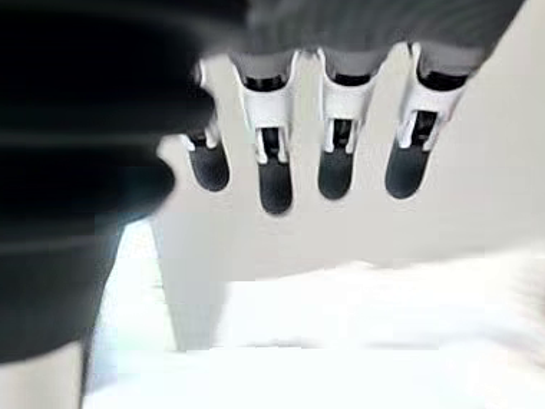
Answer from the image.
- Who's closer to the camera, the surface at (x=317, y=6) or the surface at (x=261, y=86)?
- the surface at (x=317, y=6)
- Need depth of the surface at (x=53, y=246) from the camera.
- 6.6 centimetres
- Distance, the surface at (x=271, y=104) to the surface at (x=53, y=246)?
- 10.5 centimetres
- Distance of the surface at (x=271, y=104) from the lens?
- 15.7 centimetres
